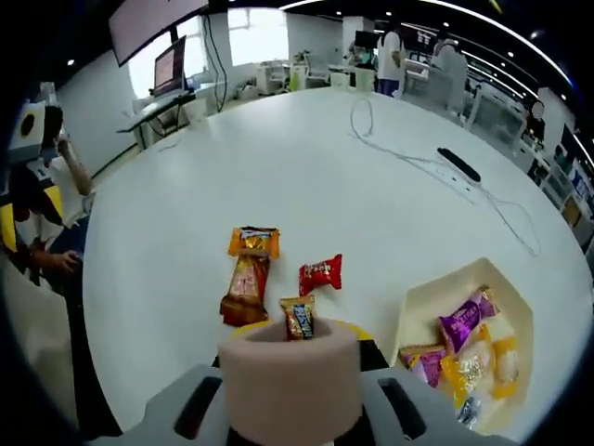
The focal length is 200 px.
From the lens, pixel (279, 308) is about 15.3 centimeters away.
The real-world distance between pixel (200, 187) and pixel (265, 68) is approximately 444.9 centimeters.
From the camera's viewpoint, the closer of pixel (203, 128) and pixel (353, 305) is pixel (353, 305).
Pixel (189, 242) lies at roughly 19.9 centimeters from the camera.
From where the picture was taken, pixel (290, 128) is about 38.7 centimeters away.
Pixel (203, 128) and pixel (353, 305) sit about 55.9 centimeters from each other.
